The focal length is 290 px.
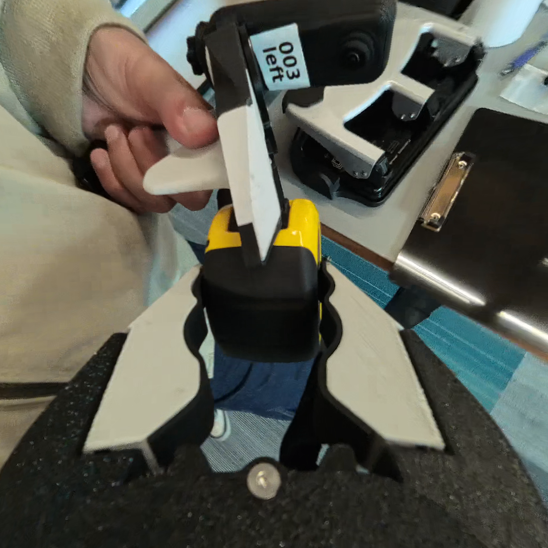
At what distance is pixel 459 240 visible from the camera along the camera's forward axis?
376mm

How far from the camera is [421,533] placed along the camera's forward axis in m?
0.04

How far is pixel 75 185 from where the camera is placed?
18.2 centimetres

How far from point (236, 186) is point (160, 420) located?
0.08 meters

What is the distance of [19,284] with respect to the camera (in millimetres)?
138

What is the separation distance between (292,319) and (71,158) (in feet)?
0.65

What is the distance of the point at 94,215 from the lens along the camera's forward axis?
17.8cm

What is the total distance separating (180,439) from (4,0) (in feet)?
0.84

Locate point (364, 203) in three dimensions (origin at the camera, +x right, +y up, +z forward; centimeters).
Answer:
(12.4, 9.5, 41.4)

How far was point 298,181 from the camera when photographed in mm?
453

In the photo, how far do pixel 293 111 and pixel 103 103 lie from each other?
26.4 cm

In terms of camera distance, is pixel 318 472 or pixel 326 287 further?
pixel 326 287

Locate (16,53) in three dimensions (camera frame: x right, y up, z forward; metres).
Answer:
(-0.154, 0.130, 0.180)

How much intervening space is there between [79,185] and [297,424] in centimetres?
20.8

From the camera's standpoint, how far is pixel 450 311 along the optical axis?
1080mm

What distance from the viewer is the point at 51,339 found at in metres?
0.14

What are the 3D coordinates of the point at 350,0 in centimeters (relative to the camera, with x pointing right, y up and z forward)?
(4.2, 15.0, 17.4)

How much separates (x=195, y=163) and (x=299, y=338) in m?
0.09

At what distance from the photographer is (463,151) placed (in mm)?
421
